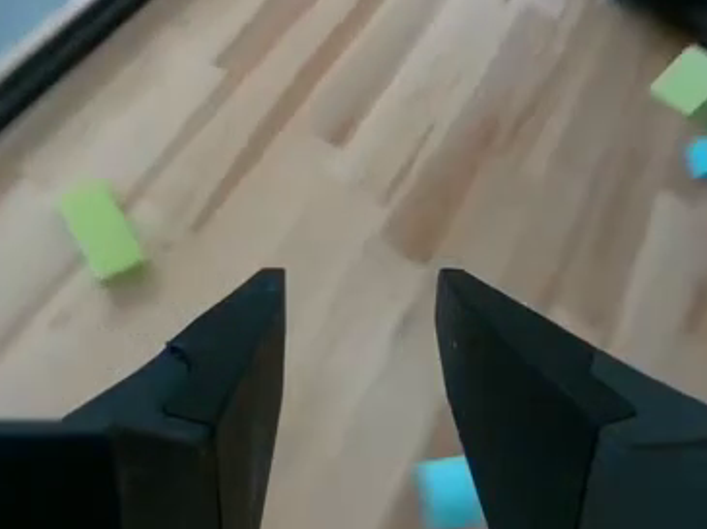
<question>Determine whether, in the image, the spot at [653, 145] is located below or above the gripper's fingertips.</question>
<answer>above</answer>
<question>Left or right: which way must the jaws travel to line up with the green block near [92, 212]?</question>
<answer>left</answer>
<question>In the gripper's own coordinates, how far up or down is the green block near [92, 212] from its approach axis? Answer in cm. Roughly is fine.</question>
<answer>8 down</answer>
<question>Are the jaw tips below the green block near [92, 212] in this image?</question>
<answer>yes</answer>
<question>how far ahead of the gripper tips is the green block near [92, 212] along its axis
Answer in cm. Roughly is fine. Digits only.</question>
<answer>25</answer>
